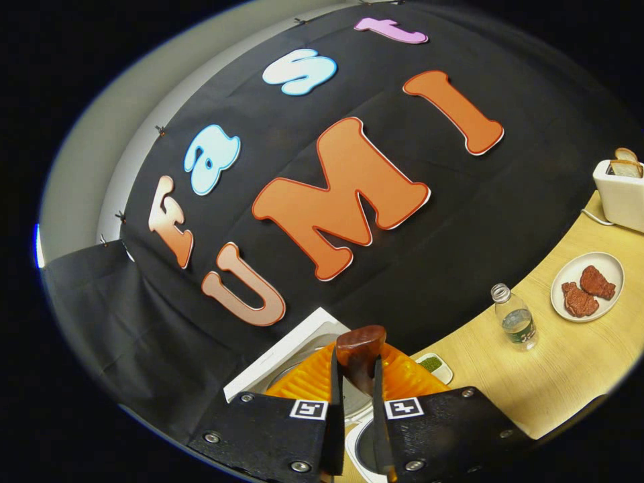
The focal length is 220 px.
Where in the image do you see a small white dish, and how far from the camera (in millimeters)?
(433, 365), 430 millimeters

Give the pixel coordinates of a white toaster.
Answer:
(624,194)

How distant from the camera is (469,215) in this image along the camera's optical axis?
1.401 ft

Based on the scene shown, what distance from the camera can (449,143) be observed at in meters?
0.40

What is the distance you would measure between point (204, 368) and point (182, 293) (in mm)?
360

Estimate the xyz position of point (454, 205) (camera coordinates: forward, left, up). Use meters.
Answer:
(0.432, -0.309, 0.100)

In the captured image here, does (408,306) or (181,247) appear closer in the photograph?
(408,306)

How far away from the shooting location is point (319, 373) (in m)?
0.10

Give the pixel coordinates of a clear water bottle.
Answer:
[516, 318]

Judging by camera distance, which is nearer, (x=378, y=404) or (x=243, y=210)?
(x=378, y=404)

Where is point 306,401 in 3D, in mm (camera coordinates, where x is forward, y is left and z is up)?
(67, 10, -76)

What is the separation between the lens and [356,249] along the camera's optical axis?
20.32 inches

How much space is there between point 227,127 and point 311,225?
17.46 inches

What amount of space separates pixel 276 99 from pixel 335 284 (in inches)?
23.85

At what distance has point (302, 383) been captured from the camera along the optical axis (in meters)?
0.09

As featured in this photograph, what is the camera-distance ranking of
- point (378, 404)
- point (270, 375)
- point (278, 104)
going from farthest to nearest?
point (278, 104)
point (270, 375)
point (378, 404)

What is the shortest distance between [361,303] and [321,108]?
0.59 metres

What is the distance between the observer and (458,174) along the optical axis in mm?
410

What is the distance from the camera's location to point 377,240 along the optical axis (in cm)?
49.9

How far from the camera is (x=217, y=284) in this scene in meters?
0.68
